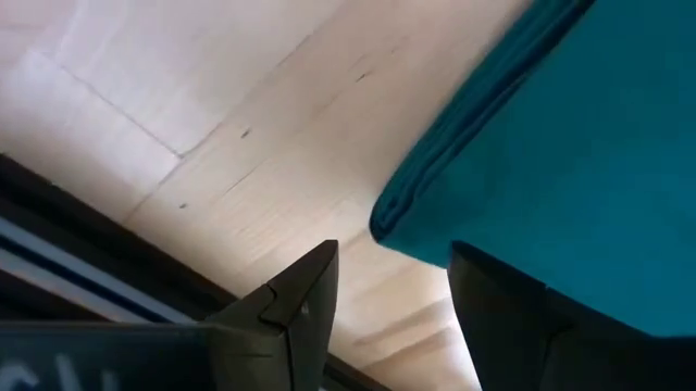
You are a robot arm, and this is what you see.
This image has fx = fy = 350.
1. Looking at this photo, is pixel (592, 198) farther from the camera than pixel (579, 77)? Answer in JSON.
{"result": true}
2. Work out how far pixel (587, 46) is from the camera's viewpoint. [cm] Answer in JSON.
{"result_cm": 10}
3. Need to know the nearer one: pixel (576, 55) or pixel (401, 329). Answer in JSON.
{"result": "pixel (576, 55)"}
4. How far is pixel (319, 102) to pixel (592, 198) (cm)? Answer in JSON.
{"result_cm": 10}
